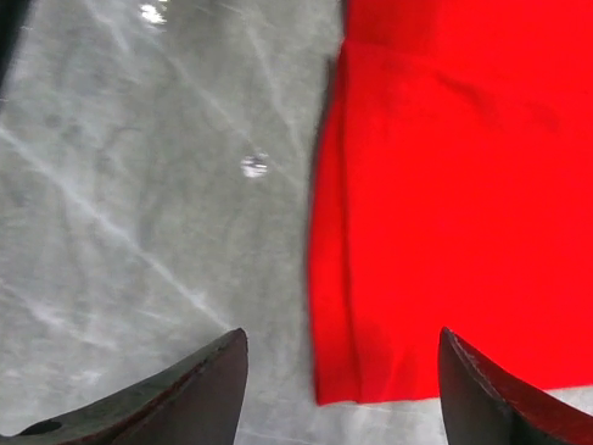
left/right shift for the red cloth at pixel column 526, row 187 (centimetres; count right as positive) = +7.0
the red cloth at pixel column 526, row 187 depth from viewpoint (centimetres) = 18.3
